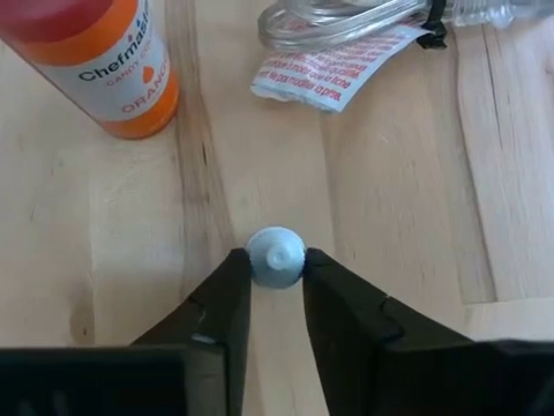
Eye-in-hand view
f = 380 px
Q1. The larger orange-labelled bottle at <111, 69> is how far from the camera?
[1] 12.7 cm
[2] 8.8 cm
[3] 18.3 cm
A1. 2

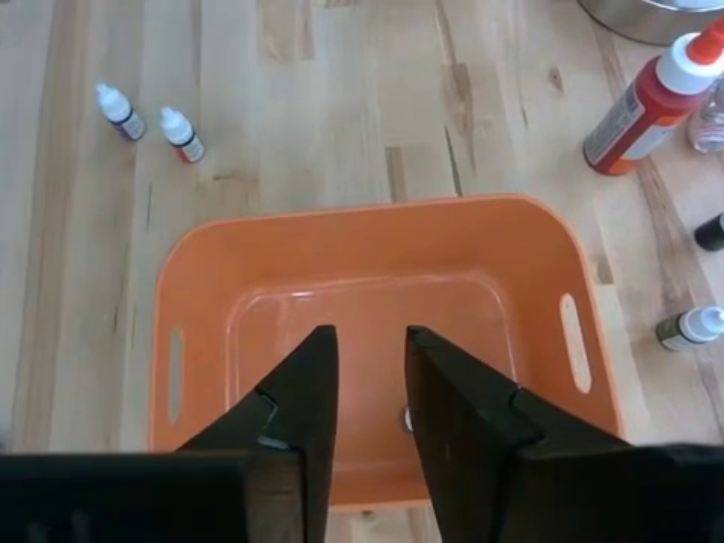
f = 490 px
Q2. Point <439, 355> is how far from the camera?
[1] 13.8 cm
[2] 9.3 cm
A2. 2

